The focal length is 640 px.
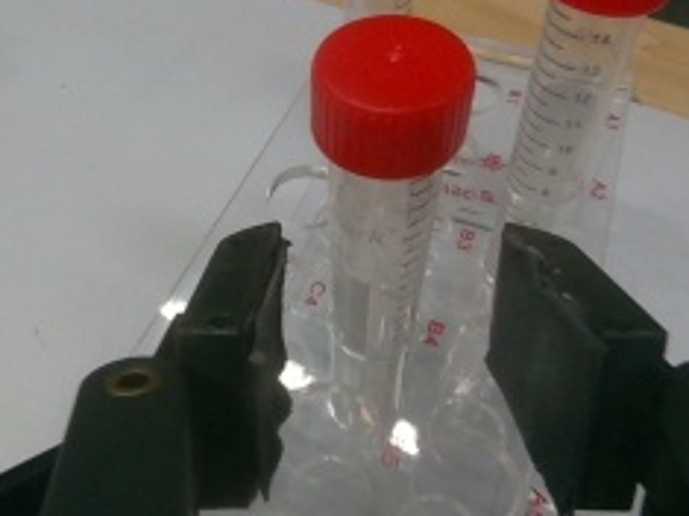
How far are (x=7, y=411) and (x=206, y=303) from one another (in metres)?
0.139

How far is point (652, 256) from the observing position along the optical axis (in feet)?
0.718

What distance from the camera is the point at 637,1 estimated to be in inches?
3.95

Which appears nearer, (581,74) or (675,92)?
(581,74)

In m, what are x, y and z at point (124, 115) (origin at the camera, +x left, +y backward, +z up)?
(0.091, -0.260, 0.059)

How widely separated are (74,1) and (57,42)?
1.31 inches

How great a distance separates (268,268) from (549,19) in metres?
0.068

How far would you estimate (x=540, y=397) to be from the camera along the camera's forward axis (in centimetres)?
8.6

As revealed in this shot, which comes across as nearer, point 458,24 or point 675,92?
point 675,92

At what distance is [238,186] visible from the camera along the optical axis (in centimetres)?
23.8

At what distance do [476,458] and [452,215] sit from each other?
0.177 feet

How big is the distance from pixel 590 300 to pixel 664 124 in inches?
8.39

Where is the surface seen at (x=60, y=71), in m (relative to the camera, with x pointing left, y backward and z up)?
(0.126, -0.277, 0.083)

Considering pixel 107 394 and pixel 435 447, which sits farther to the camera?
pixel 435 447

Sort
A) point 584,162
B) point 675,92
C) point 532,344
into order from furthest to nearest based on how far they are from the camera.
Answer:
point 675,92 > point 584,162 > point 532,344

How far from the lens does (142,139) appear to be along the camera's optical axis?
0.828ft

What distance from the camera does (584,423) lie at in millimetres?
75

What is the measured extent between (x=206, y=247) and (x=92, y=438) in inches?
6.40

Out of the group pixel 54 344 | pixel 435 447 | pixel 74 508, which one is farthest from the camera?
pixel 54 344

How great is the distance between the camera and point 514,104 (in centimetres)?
25.7

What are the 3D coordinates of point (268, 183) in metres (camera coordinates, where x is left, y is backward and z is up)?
(0.029, -0.238, 0.028)

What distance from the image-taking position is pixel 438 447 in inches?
4.34

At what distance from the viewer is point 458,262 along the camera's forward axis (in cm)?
13.2
